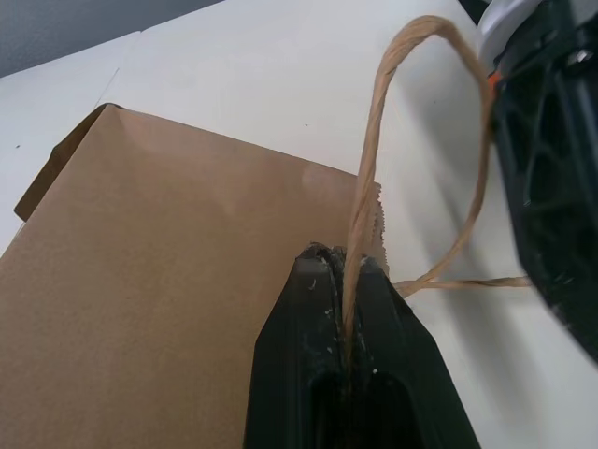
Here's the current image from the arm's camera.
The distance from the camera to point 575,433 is 124 mm.
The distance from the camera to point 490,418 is 134 mm.
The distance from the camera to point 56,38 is 607 mm.
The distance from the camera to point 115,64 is 482 mm.
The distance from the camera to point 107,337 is 94 mm.
